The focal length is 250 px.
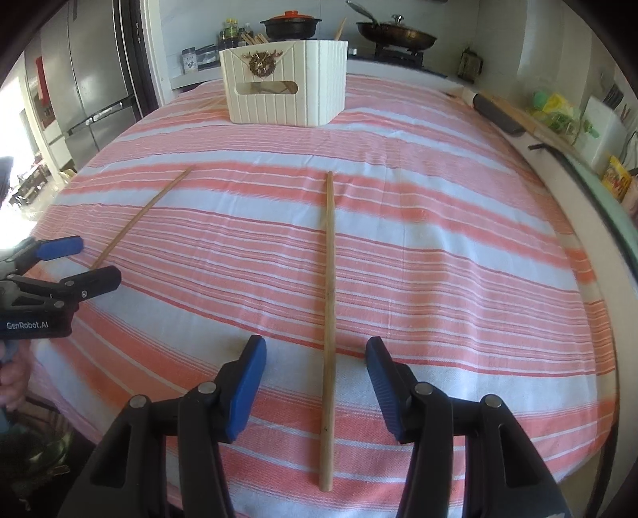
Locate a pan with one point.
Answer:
(394,34)

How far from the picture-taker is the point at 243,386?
7.9cm

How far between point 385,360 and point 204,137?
13.66 inches

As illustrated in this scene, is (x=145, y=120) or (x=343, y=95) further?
(x=145, y=120)

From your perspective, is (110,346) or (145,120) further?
(145,120)

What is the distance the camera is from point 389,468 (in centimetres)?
8.4

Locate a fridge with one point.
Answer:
[91,80]

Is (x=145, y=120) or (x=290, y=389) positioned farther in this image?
(x=145, y=120)

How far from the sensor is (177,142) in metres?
0.280

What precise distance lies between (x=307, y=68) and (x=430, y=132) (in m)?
0.200

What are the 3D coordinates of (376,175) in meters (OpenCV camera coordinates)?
(0.059, -0.096, 0.215)

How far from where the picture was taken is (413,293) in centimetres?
14.3

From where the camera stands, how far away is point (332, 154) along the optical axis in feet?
0.779

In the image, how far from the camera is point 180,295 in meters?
0.140

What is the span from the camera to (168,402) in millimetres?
68

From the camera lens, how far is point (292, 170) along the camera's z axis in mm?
218

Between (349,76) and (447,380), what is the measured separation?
76.1 centimetres

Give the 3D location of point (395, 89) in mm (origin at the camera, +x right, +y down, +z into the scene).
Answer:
(203, -471, 462)

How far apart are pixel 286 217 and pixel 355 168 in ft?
0.317
